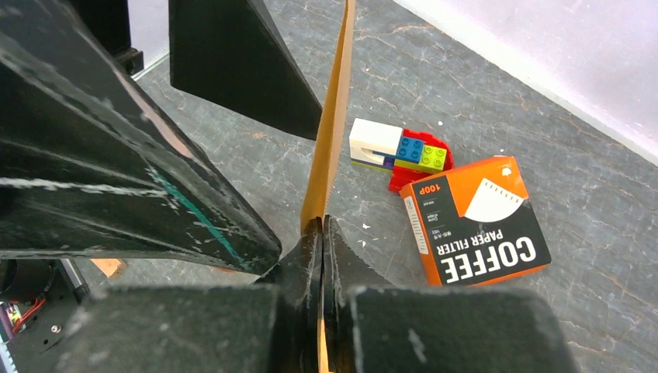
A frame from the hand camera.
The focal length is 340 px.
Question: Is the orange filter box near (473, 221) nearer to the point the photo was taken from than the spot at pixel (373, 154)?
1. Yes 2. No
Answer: 1

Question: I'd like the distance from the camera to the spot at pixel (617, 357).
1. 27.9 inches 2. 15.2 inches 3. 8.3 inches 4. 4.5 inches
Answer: 2

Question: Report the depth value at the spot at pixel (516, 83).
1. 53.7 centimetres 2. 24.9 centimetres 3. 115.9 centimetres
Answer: 1

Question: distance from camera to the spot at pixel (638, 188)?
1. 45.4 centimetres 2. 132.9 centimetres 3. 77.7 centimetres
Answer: 1

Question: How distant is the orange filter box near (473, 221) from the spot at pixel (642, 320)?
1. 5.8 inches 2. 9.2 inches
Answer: 2

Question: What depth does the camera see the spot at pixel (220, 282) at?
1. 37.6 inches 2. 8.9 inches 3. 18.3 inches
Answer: 3

